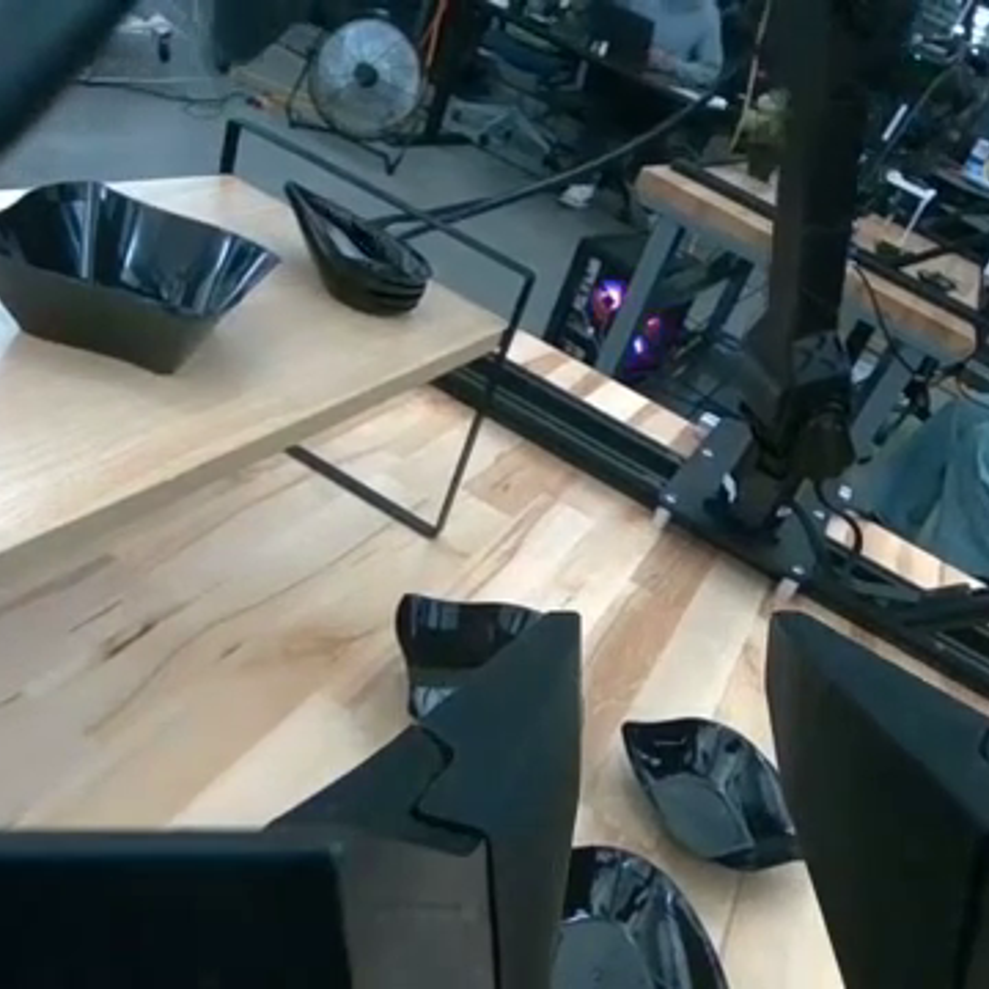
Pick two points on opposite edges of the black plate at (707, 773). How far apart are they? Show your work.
Actual size ≈ 7.5 cm
Opposite edges: (689, 722), (732, 867)
Size in pixels = sqrt((732 - 689)^2 + (867 - 722)^2) = 151 px
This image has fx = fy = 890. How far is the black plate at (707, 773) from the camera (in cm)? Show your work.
Distance from the camera = focal length * actual size / size in pixels = 890 * 7.5 / 151 = 44.2 cm
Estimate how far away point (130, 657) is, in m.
0.404
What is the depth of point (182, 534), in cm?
48.2
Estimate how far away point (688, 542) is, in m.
0.675
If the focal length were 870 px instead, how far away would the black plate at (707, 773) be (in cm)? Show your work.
Distance from the camera = focal length * actual size / size in pixels = 870 * 7.5 / 151 = 43.2 cm
